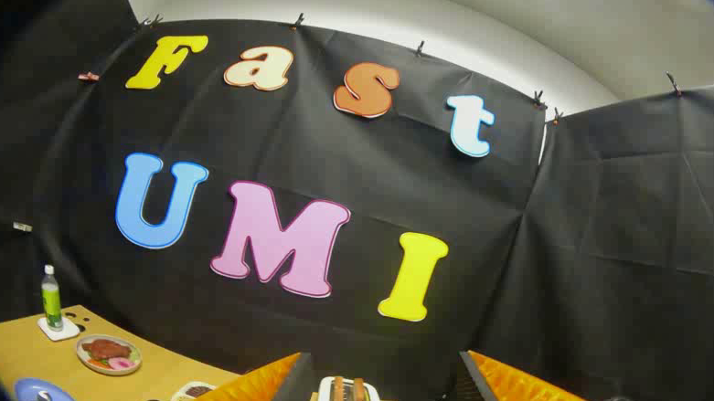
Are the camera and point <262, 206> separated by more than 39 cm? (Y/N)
Y
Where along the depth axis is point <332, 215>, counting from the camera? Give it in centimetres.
Somewhere near 86.1 cm.
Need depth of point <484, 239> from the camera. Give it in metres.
0.913 m or so.
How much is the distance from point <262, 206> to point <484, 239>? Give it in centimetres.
roughly 70.3 cm
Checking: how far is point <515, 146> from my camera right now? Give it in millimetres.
It's about 963 mm away.
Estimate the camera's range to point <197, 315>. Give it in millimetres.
It's roughly 751 mm from the lens.
